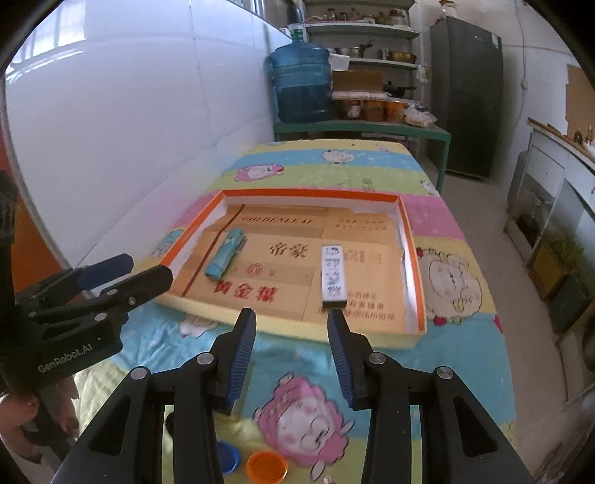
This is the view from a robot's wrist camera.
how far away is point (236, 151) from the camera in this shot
620 millimeters
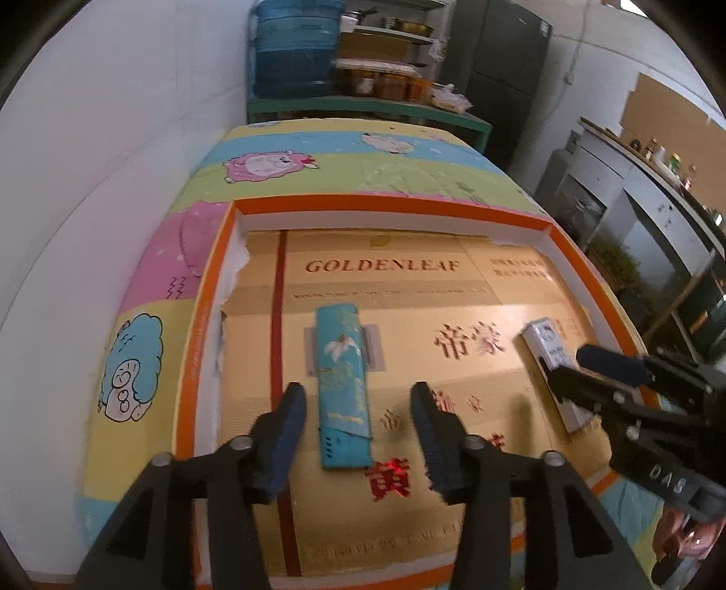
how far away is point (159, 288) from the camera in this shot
162 millimeters
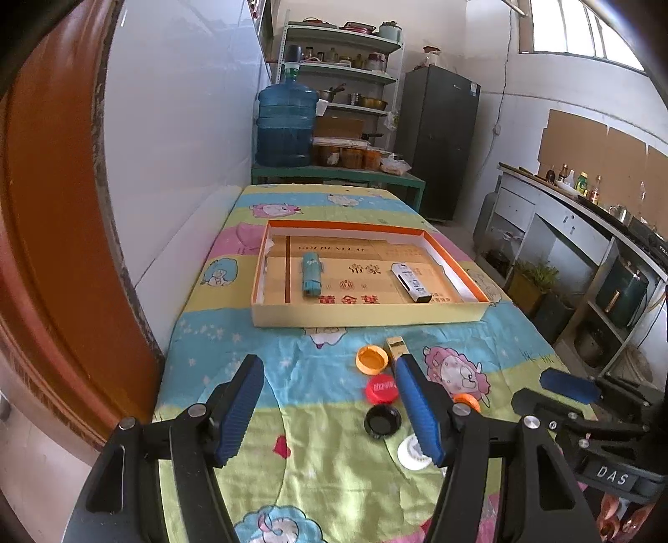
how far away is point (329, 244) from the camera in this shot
437 millimeters
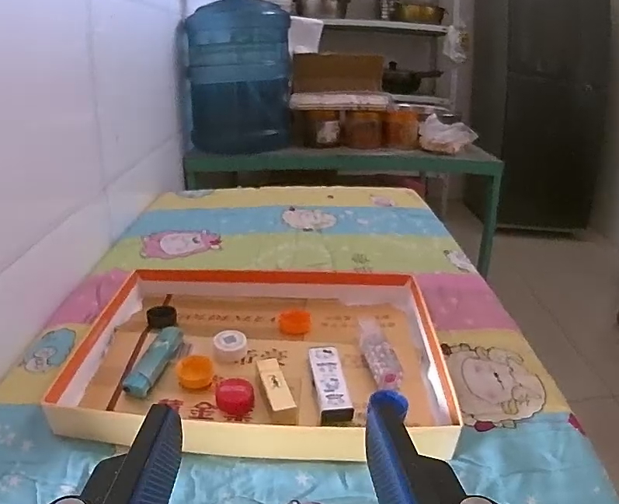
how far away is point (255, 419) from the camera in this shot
339 millimeters
